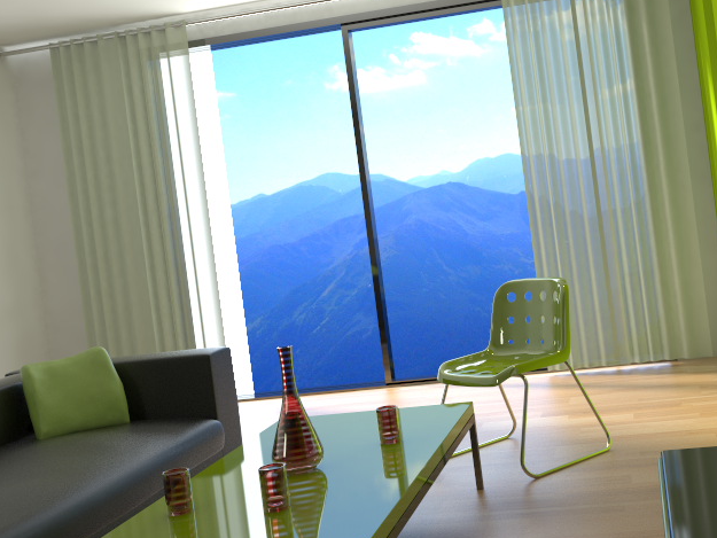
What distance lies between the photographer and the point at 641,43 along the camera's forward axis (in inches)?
240

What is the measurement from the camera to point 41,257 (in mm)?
7396

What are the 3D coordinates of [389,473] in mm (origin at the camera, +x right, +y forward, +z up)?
(97, 3122, -617)

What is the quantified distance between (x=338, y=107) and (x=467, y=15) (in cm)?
200

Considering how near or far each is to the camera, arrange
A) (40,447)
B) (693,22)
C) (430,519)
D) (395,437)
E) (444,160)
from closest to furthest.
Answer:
(395,437), (430,519), (40,447), (693,22), (444,160)

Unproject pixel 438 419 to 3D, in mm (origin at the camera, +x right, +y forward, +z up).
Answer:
(301, 3813, -558)

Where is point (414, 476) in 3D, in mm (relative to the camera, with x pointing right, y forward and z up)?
(168, 3037, -611)

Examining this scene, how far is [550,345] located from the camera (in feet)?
14.7

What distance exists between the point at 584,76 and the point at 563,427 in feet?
7.78

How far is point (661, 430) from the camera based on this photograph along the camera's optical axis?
4.57m

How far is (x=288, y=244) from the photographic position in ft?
42.4

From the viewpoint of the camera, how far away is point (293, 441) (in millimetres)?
3259

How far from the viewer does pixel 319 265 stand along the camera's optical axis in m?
13.0

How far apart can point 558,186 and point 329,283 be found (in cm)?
692

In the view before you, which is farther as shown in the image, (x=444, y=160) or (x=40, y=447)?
(x=444, y=160)

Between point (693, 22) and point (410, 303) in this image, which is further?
point (410, 303)

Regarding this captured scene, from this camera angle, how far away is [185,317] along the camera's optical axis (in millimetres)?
7034

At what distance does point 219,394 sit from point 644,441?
1890mm

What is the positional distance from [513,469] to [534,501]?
49 centimetres

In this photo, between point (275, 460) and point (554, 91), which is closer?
point (275, 460)

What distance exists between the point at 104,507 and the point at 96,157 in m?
4.01

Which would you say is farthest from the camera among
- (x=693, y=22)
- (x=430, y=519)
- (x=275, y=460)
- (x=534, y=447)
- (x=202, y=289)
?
(x=202, y=289)

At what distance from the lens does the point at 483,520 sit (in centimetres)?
366
